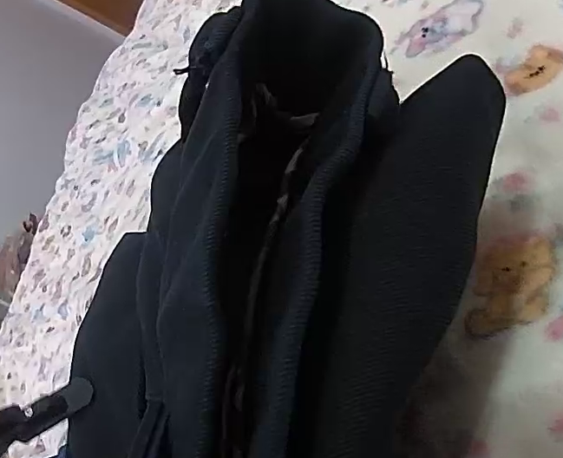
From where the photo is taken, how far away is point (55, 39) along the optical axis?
9.772 feet

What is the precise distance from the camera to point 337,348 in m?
0.093

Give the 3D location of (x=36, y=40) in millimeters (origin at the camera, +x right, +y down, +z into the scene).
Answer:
(-1473, -1188, 2887)

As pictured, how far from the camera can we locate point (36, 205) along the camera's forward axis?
99.95 inches

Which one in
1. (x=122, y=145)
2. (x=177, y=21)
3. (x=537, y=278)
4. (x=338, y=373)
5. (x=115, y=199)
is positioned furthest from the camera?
(x=177, y=21)

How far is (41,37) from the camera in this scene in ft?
9.575

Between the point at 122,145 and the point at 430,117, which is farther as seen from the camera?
the point at 122,145

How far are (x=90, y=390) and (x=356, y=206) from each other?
0.745 feet

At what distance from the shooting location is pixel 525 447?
99 millimetres

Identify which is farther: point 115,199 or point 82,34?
point 82,34

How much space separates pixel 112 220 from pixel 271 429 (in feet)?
1.731

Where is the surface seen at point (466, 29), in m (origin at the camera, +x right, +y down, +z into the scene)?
(0.071, -0.077, 0.187)

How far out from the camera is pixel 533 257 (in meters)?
0.121

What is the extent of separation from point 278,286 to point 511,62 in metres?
0.116

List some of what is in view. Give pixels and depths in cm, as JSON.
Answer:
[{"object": "pants", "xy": [299, 282], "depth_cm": 9.5}]

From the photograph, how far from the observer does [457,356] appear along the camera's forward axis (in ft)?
0.415

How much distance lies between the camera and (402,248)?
0.096 metres

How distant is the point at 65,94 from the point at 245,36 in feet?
10.231
